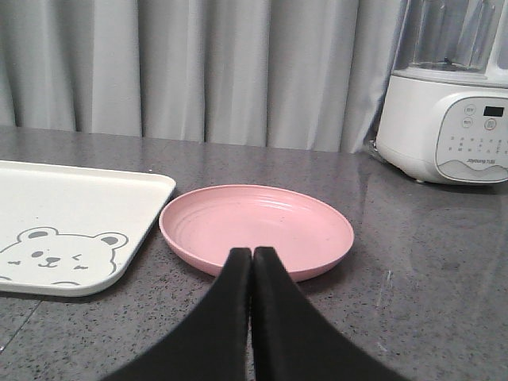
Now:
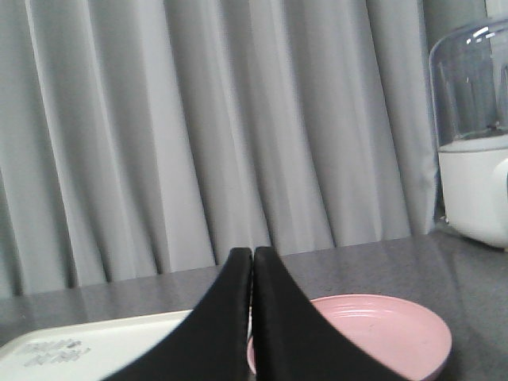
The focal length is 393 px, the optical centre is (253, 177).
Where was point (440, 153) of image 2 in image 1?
[393, 76]
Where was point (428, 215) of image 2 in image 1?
[360, 135]
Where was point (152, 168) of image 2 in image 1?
[87, 11]
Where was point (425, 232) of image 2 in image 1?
[351, 151]
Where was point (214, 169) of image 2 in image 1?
[159, 32]
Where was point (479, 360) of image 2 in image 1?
[369, 263]
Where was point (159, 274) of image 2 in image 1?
[78, 132]
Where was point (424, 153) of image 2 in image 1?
[376, 74]
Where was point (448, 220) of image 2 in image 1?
[376, 144]
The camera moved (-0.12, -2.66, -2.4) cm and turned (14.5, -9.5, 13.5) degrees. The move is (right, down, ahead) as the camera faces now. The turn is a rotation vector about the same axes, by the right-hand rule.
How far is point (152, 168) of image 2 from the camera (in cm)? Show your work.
Same point in image 1: (87, 11)
Lens distortion: small
Corrected for the turn = (87, 11) rotated by (-14.5, 9.5, -13.5) degrees = (147, 155)
Shift in y = 155 - 168 = -13 px
Pixels from centre = 155 - 177 = -22 px
Depth = (focal length · move down - pixels from centre · move ahead) / shift = (393 · (-2.66) - (-22) · (-2.4)) / (-13) = (-1045.38 - 52.8) / (-13) = -1098.18 / (-13) = 84.5 cm
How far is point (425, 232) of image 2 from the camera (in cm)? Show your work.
Same point in image 1: (351, 151)
Lens distortion: small
Corrected for the turn = (351, 151) rotated by (-14.5, 9.5, -13.5) degrees = (427, 220)
Shift in y = 220 - 232 = -12 px
Pixels from centre = 220 - 177 = 43 px
Depth = (focal length · move down - pixels from centre · move ahead) / shift = (393 · (-2.66) - 43 · (-2.4)) / (-12) = (-1045.38 - (-103.2)) / (-12) = -942.18 / (-12) = 78.5 cm
